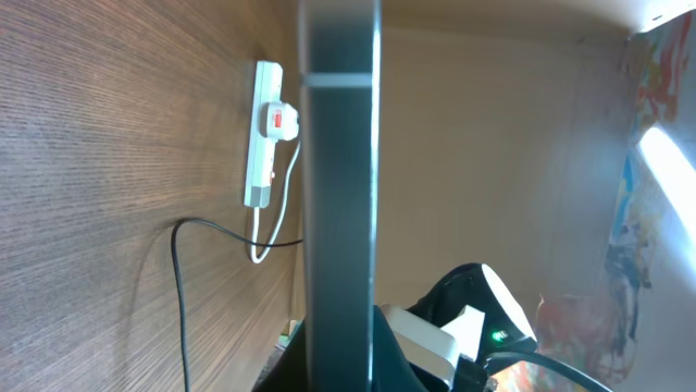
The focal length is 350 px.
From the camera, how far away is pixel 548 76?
0.83 meters

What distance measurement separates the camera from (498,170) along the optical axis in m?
0.87

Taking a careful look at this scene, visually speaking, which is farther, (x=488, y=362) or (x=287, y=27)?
(x=287, y=27)

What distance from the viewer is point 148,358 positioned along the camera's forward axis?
30.7 centimetres

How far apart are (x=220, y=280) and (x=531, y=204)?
76.0 centimetres

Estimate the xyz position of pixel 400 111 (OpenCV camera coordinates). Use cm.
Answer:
(12.6, -20.8, 85.8)

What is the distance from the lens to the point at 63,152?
0.20 meters

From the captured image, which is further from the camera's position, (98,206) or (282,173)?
(282,173)

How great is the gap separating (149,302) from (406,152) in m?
0.68

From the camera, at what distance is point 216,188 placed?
0.40 metres

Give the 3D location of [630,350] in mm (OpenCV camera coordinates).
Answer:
(1987, 1080, 2464)

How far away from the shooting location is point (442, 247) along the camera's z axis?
0.90m

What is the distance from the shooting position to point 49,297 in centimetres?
20.1

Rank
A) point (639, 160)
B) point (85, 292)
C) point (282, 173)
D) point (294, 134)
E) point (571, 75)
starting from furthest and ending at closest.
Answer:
point (639, 160), point (571, 75), point (282, 173), point (294, 134), point (85, 292)

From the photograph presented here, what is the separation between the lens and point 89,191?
220 millimetres

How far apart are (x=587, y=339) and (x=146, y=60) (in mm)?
3112

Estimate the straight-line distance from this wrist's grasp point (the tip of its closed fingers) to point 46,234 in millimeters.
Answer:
195

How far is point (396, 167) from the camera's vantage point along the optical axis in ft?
2.88

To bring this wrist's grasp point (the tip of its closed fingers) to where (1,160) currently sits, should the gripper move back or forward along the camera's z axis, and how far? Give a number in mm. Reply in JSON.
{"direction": "forward", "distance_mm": 71}

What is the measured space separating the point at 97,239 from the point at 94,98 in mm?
90

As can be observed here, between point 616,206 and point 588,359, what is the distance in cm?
226.5

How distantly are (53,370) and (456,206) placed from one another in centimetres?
81.2

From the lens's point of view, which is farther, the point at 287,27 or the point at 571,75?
the point at 571,75

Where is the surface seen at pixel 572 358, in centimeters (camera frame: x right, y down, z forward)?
(161.7, 116.9, 252.3)

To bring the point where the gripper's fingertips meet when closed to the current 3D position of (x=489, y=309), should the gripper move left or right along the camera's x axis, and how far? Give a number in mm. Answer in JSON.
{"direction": "right", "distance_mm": 93}

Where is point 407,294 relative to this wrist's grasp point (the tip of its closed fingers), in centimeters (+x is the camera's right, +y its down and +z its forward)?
(15.3, 22.1, 82.7)

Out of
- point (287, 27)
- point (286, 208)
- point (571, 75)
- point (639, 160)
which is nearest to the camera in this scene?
point (287, 27)
